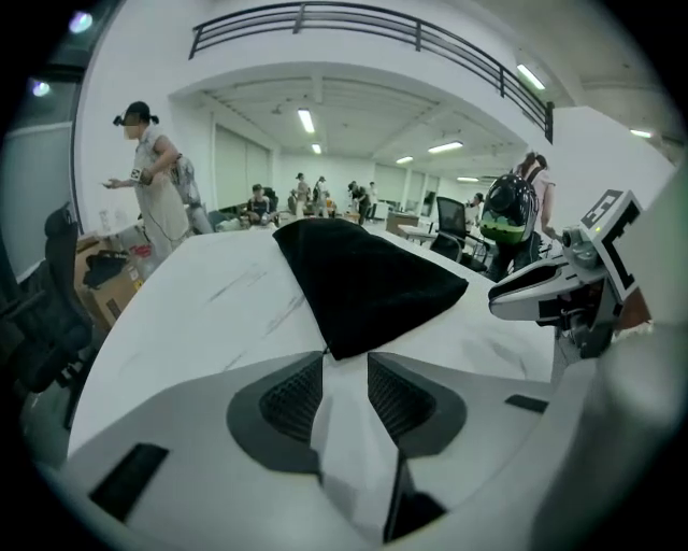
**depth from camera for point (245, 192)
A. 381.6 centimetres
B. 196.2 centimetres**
A.

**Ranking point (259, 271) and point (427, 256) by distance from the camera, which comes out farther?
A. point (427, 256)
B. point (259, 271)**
A.

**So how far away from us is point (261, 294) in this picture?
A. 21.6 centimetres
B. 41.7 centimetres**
A.

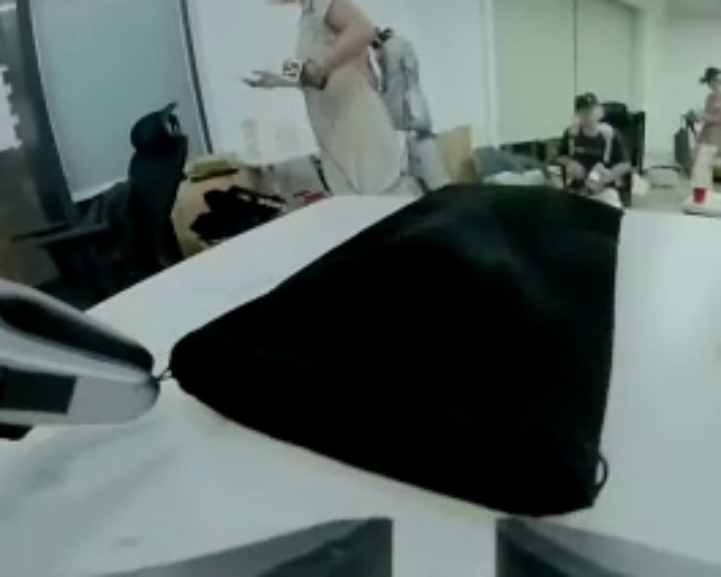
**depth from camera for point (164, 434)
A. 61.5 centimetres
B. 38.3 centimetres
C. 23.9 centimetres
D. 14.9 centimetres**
C.

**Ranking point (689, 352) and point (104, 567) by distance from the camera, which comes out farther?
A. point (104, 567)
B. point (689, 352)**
B.

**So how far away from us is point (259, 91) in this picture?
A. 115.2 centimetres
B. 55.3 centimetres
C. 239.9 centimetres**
C.

